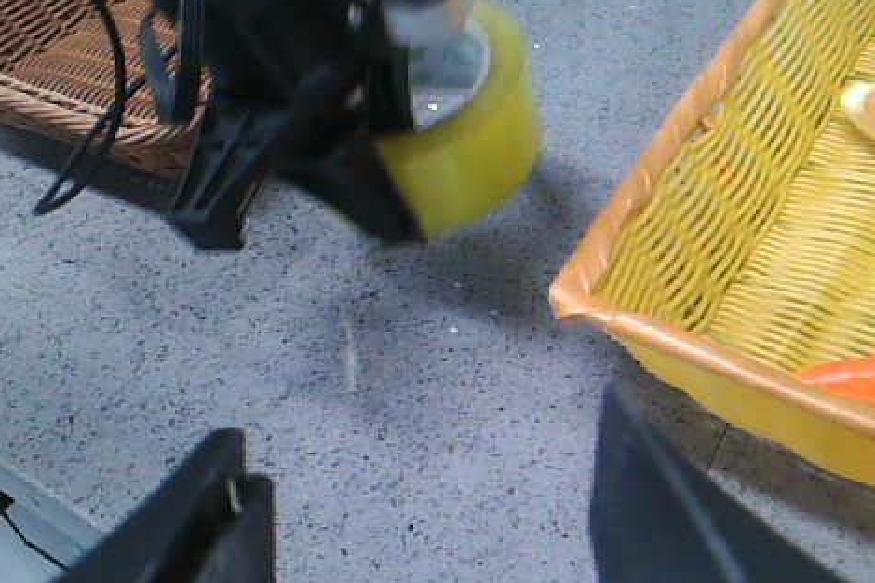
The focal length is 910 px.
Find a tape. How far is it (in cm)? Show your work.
Pixel: (457, 166)
Edges: (413, 212), (526, 56)
Apparent span = sqrt((526 - 413)**2 + (212 - 56)**2) = 193 px
Physical span ~ 7.7 cm
Depth = focal length * physical span / apparent span = 910 * 7.7 / 193 = 36.3 cm
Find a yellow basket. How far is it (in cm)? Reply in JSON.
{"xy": [767, 244], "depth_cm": 41.1}
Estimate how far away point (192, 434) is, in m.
0.382
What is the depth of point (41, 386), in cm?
41.0
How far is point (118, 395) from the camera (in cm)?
40.1
